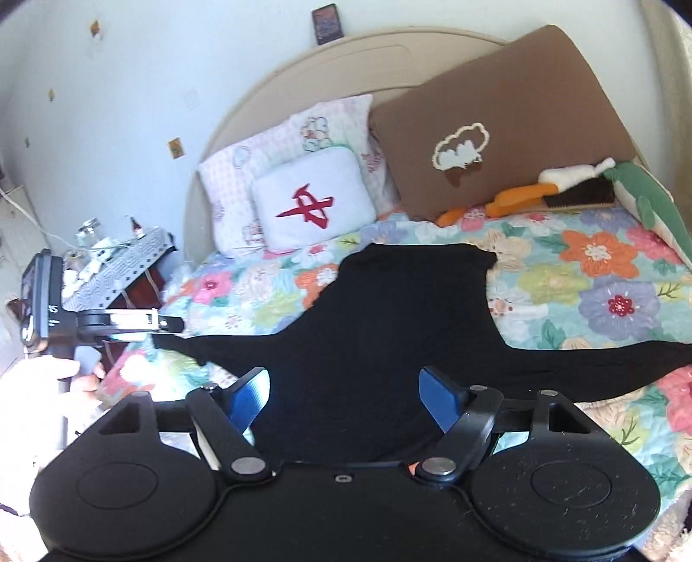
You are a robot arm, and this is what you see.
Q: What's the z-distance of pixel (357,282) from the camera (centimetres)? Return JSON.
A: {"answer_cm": 60.8}
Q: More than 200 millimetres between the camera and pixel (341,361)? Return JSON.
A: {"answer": true}
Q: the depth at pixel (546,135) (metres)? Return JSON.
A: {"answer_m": 0.574}
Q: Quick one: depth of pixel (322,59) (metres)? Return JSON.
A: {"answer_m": 0.762}
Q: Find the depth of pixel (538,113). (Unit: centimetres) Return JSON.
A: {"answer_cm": 55.9}
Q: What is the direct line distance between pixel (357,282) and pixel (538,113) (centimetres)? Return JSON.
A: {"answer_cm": 58.8}
